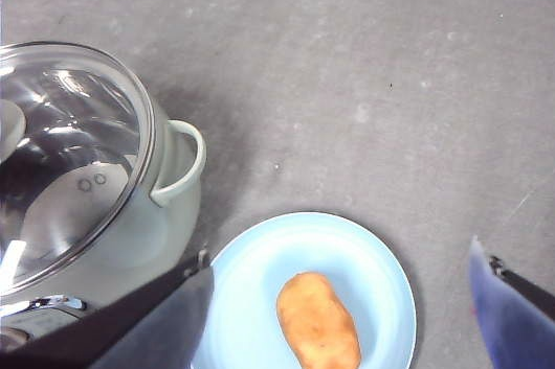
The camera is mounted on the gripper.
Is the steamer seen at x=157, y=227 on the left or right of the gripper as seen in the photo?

Left

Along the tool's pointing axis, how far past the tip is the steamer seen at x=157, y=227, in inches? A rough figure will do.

About 9 in

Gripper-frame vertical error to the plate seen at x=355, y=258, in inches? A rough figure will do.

Down 7 in

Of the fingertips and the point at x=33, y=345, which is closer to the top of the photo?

The fingertips

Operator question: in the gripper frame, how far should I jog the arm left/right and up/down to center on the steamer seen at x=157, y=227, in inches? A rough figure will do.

Left 6 in, down 4 in

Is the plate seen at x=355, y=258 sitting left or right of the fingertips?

Right

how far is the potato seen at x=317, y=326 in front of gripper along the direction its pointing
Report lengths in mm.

About 194 mm

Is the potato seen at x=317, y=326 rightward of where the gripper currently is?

No

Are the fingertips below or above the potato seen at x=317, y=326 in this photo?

Above

